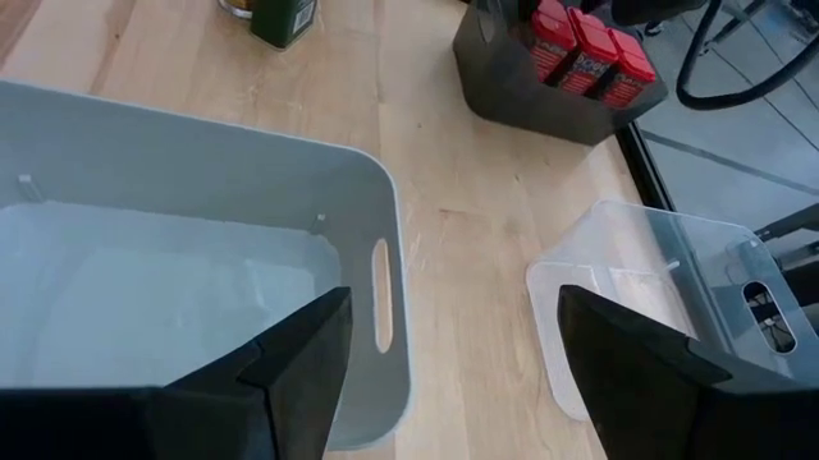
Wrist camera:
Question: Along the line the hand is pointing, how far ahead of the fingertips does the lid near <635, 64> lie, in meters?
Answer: Around 0.334 m

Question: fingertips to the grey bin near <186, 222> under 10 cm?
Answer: No

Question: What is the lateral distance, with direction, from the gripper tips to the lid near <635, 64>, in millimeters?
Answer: Right: 204 mm

